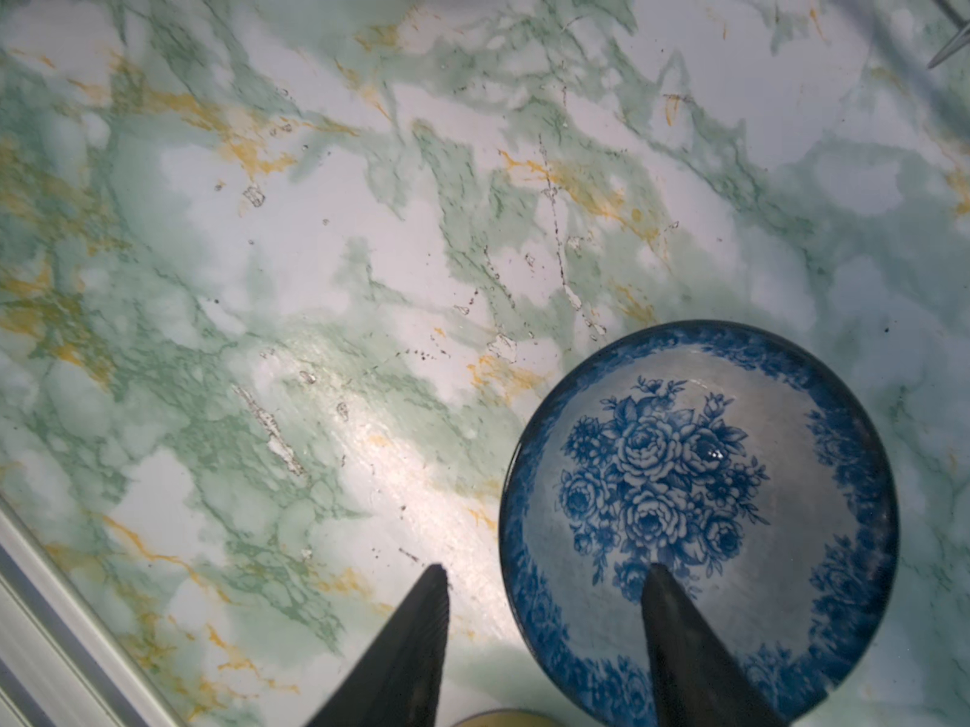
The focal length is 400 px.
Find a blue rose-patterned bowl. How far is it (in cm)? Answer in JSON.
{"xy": [699, 455], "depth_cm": 16.6}
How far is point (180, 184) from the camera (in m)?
0.171
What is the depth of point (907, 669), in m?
0.185
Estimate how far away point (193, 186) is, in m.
0.171
